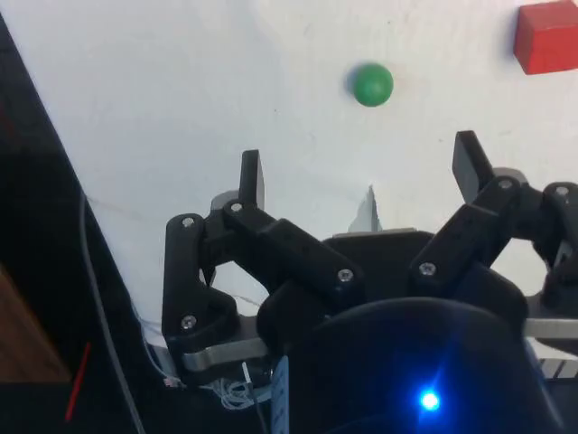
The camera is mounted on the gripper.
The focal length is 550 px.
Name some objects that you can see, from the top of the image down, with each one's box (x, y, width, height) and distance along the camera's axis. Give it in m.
- red cube: [514, 0, 64, 74]; 0.513 m
- green ball: [353, 63, 41, 44]; 0.552 m

